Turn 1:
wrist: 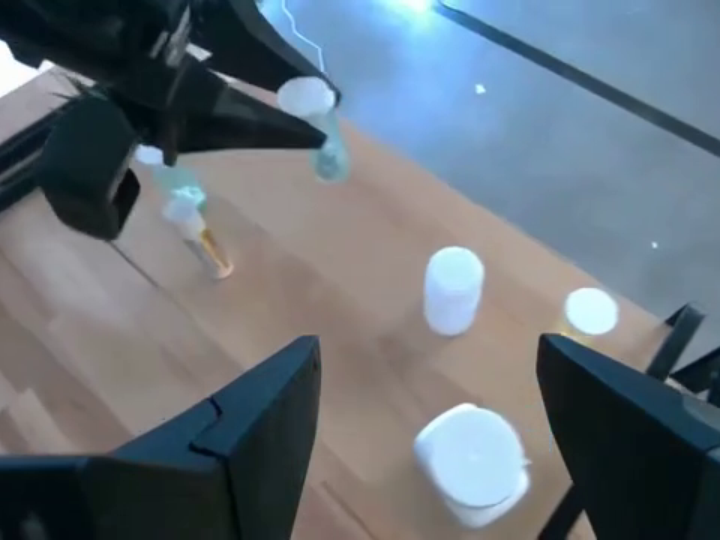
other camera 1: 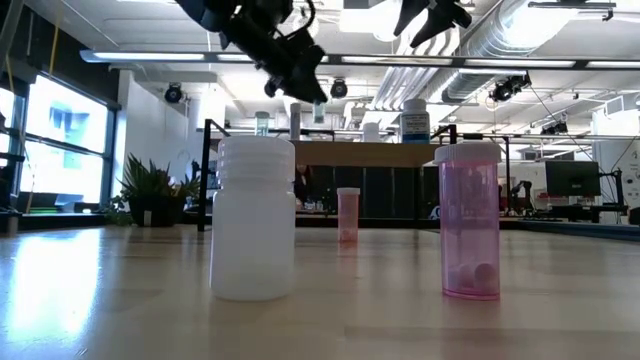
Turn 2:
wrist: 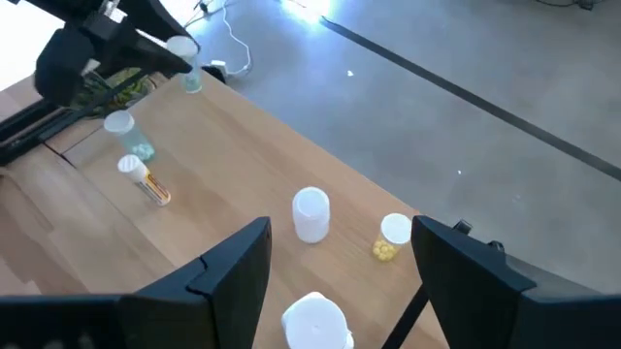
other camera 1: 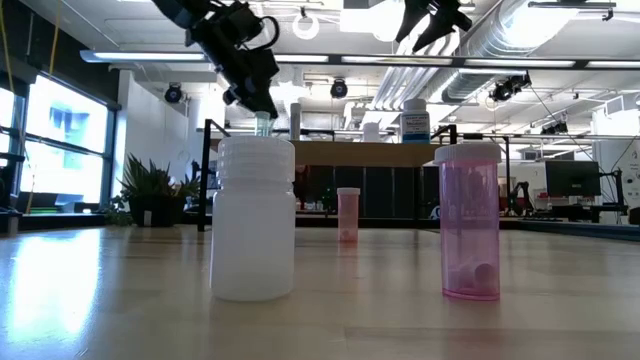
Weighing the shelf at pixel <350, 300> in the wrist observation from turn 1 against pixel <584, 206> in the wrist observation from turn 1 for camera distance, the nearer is the shelf at pixel <350, 300> in the wrist observation from turn 1.
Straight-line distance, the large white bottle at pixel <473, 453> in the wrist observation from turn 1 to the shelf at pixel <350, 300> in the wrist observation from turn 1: 0.157 m.
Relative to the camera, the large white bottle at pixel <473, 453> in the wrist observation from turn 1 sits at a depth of 0.198 m.
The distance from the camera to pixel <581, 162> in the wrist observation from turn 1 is 1.575 m.
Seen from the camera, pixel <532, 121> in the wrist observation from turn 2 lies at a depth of 1.678 m.
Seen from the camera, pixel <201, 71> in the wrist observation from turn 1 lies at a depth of 0.234 m.
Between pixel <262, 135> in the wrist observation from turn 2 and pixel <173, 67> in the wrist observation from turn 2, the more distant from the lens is pixel <262, 135> in the wrist observation from turn 2.
